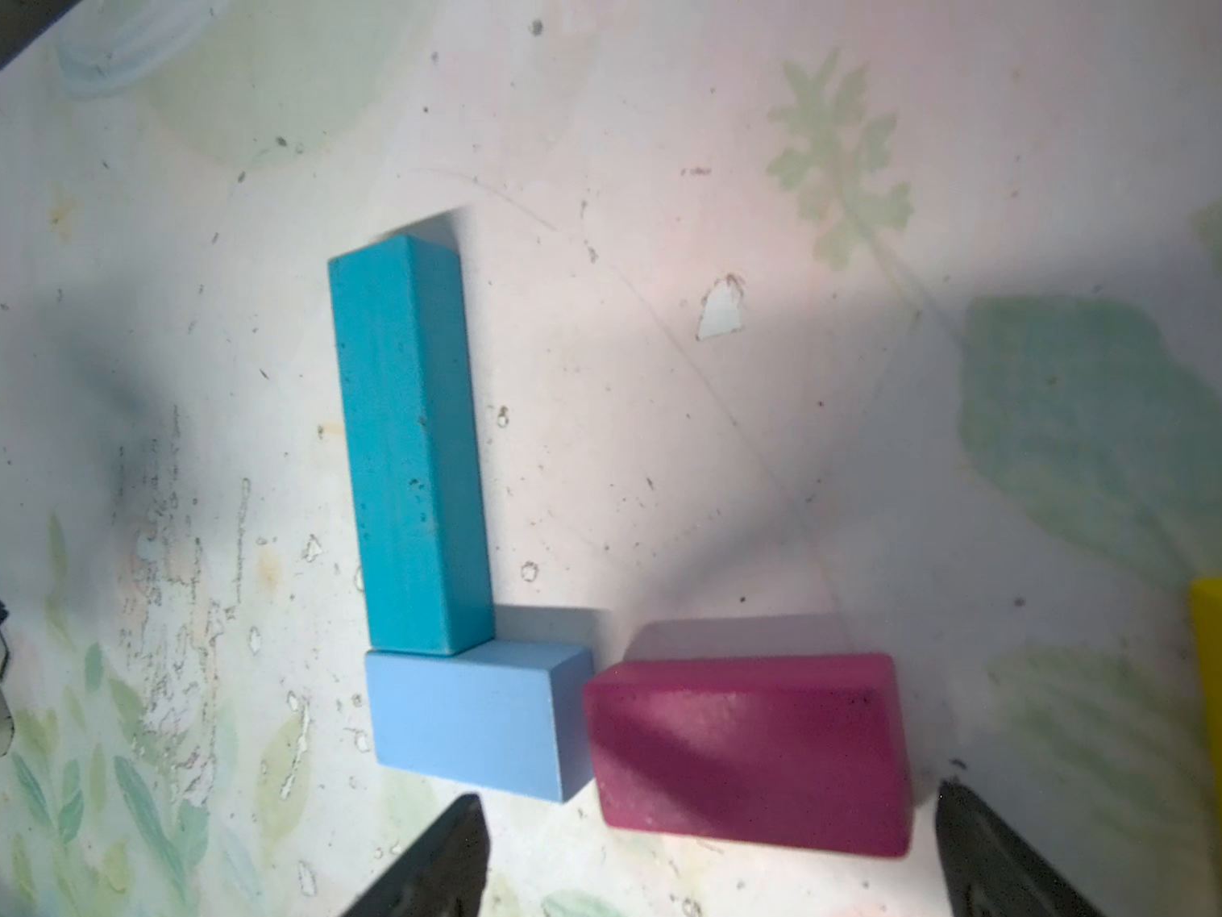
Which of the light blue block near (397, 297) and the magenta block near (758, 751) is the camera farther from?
The light blue block.
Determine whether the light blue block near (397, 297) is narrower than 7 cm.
Yes.
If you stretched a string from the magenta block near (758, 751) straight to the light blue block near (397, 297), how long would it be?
11.5 cm.
